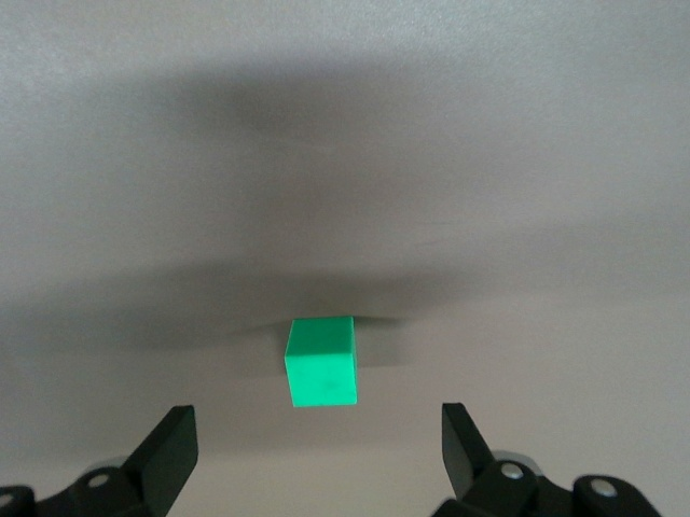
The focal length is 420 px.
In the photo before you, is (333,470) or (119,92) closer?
(119,92)

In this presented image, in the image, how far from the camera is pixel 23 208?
0.712ft

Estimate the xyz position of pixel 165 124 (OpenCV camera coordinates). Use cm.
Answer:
(-8.6, -6.4, 19.6)

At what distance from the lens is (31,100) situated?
0.193m

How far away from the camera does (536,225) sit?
0.703 ft

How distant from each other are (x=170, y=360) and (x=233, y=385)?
0.042 m

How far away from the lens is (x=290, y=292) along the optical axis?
236mm

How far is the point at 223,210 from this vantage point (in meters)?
0.215

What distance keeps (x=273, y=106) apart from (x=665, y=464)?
13.71 inches

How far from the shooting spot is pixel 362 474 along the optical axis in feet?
0.994

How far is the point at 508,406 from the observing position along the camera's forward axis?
0.270 metres

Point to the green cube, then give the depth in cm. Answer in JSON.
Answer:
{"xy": [319, 361], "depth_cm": 21.2}

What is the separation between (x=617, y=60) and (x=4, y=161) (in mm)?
291

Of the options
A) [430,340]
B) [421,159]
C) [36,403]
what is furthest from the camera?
[36,403]

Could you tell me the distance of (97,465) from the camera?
307 millimetres

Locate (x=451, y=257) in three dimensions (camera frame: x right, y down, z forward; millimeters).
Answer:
(55, -1, 224)

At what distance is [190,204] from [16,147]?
8.6 centimetres

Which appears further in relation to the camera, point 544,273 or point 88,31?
point 544,273
